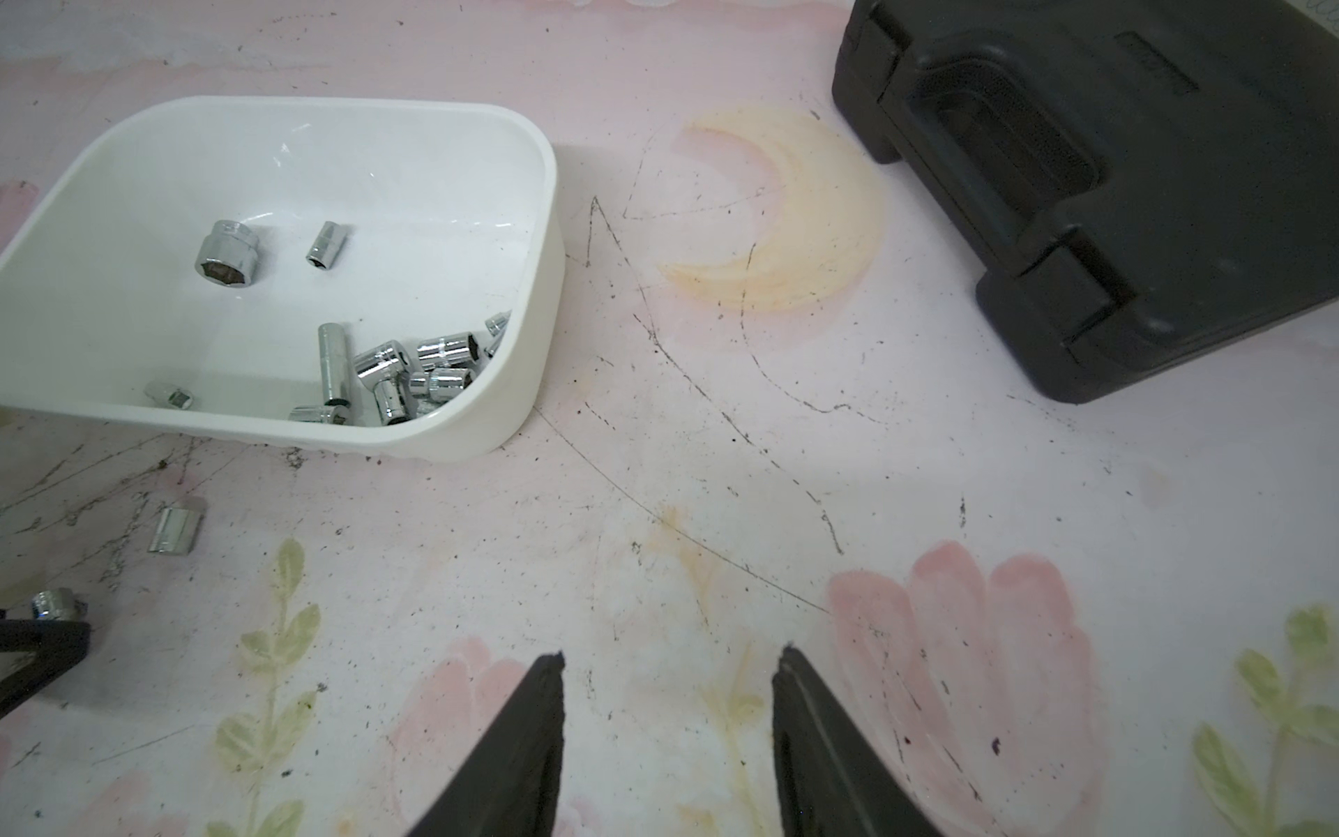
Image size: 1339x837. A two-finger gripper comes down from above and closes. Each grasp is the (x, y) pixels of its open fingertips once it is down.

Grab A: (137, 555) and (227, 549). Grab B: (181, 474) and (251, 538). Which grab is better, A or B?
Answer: A

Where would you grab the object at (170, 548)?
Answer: [[154, 501], [221, 572]]

